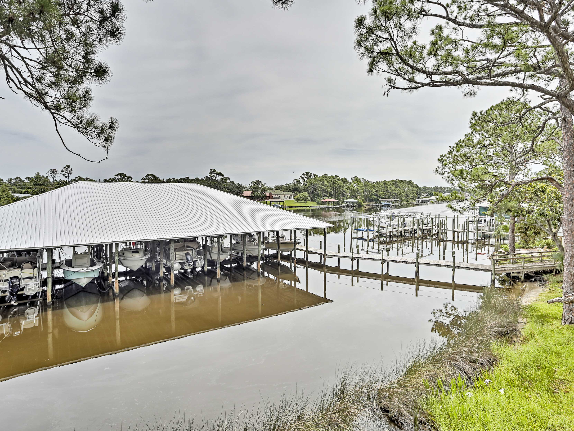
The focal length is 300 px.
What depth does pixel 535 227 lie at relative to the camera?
630 inches

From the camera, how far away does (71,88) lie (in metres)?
4.31

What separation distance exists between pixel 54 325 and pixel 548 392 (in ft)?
41.9

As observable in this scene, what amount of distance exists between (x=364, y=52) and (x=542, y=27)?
2229 mm

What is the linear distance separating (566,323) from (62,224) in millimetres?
16471

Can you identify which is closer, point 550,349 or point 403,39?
point 403,39

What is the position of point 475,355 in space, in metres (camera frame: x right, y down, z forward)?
(4.05, 3.01, 6.31)

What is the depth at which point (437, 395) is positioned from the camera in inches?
200

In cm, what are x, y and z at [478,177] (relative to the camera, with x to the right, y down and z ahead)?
(500, -97, 768)

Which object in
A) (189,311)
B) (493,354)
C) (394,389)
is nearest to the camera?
(394,389)

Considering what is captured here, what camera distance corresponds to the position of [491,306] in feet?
29.5

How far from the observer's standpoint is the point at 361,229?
30.4 meters

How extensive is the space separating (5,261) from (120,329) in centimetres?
779

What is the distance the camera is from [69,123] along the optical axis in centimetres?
424

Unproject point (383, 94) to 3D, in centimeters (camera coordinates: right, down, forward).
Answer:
(163, -204, 502)

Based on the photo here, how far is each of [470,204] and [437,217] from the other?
90.7ft

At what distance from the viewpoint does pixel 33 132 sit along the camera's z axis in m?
17.5

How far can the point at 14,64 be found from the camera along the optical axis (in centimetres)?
355

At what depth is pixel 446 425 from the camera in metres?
4.17

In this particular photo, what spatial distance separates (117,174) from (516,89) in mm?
56652

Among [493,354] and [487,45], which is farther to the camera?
[493,354]

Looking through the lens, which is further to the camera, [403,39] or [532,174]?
[532,174]

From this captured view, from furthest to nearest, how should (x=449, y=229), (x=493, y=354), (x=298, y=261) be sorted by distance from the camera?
(x=449, y=229) > (x=298, y=261) > (x=493, y=354)
